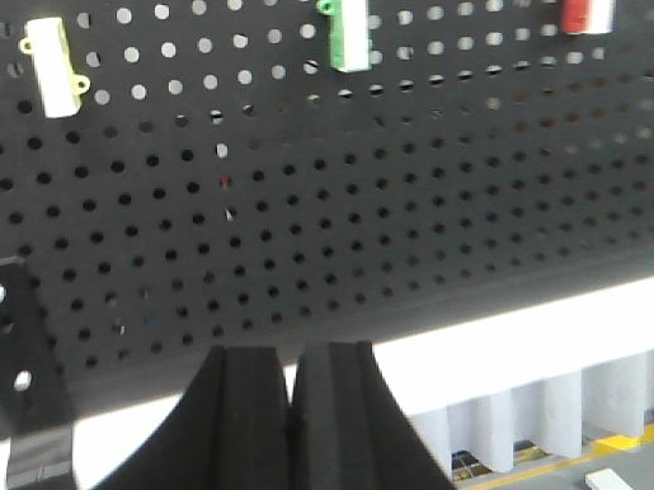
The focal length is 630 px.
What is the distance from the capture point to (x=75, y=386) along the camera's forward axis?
1.010 ft

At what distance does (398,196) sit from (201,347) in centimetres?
12.8

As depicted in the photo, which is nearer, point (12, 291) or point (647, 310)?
point (12, 291)

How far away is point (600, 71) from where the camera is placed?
341 millimetres

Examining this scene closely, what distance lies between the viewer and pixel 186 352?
1.048 feet

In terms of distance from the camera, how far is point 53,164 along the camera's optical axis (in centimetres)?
26.9

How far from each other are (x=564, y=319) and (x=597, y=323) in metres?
0.018

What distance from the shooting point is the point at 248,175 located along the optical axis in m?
0.298

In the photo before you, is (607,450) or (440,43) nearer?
(440,43)

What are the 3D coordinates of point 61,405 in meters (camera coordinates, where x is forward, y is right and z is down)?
(0.305, -0.130, 0.079)

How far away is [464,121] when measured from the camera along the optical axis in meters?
0.324

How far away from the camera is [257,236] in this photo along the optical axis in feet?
1.018

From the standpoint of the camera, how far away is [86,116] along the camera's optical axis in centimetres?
26.6

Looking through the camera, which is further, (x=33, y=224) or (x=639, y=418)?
(x=639, y=418)

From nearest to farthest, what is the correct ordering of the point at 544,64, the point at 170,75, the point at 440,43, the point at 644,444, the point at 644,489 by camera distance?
the point at 170,75 < the point at 440,43 < the point at 544,64 < the point at 644,489 < the point at 644,444

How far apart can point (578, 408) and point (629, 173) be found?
3.741 feet

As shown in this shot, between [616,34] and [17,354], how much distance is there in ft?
1.119

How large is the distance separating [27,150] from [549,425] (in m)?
1.355

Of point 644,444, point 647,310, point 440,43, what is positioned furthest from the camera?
point 644,444

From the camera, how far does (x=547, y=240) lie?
367mm

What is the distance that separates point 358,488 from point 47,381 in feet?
0.872

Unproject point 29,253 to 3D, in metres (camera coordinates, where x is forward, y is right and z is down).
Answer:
(0.281, -0.136, 0.004)

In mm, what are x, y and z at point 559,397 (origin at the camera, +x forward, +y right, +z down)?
(1366, 486, 321)
